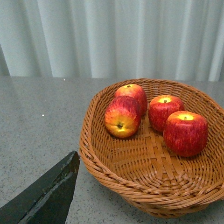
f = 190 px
Question: How far away from the fingertips is the apples located at <185, 132>? Don't use digits.
Answer: Eighteen centimetres.

